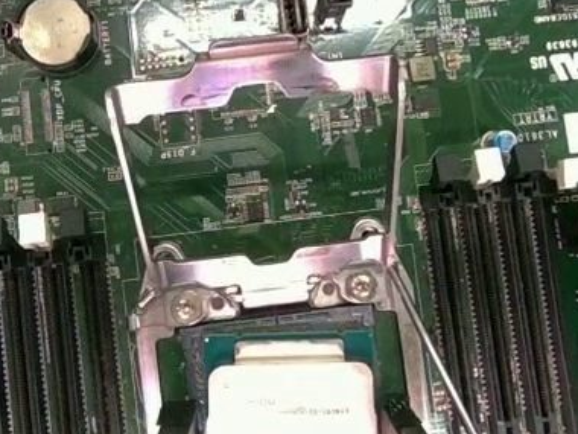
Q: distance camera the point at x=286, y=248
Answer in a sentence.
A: Relative to the camera, the point at x=286, y=248 sits at a depth of 167 millimeters.
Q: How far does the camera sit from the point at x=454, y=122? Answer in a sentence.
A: The point at x=454, y=122 sits 171 millimeters from the camera.
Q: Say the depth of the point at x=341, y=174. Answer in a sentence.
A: From where the picture was taken, the point at x=341, y=174 is about 168 millimeters away.
